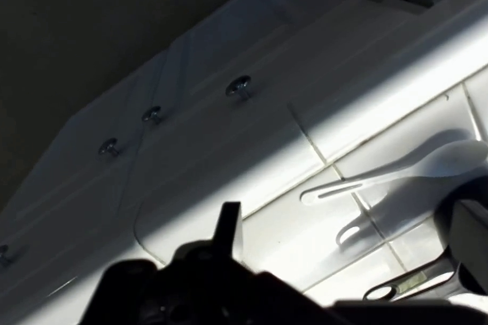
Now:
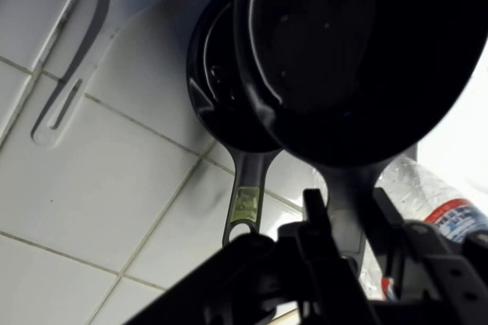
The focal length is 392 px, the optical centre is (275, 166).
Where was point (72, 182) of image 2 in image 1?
[299, 234]
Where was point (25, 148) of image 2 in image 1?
[289, 205]
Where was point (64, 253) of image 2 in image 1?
hidden
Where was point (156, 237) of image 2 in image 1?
[322, 284]
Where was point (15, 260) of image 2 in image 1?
hidden
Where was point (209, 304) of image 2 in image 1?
on the gripper
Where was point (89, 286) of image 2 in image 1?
hidden
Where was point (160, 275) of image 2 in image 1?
hidden
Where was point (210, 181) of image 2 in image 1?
[379, 258]
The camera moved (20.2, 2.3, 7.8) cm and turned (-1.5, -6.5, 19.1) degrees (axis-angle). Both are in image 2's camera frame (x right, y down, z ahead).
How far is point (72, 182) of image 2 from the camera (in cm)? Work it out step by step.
Same point in image 1: (299, 234)
Lens distortion: small
Without the rotation = (299, 234) rotated by (1.5, 6.5, -19.1) degrees = (363, 206)
Parallax in x = 363 - 72 = 291 px
Pixels from centre = 363 - 275 = 88 px
Depth = (focal length * move right - pixels from centre * move ahead) / parallax = (392 * 20.2 - 88 * 7.8) / 291 = (7918.4 - 686.4) / 291 = 7232 / 291 = 24.9 cm
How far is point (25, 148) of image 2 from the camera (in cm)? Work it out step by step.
Same point in image 1: (289, 205)
Lens distortion: small
Without the rotation = (289, 205) rotated by (1.5, 6.5, -19.1) degrees = (343, 181)
Parallax in x = 343 - 25 = 318 px
Pixels from centre = 343 - 275 = 68 px
Depth = (focal length * move right - pixels from centre * move ahead) / parallax = (392 * 20.2 - 68 * 7.8) / 318 = (7918.4 - 530.4) / 318 = 7388 / 318 = 23.2 cm
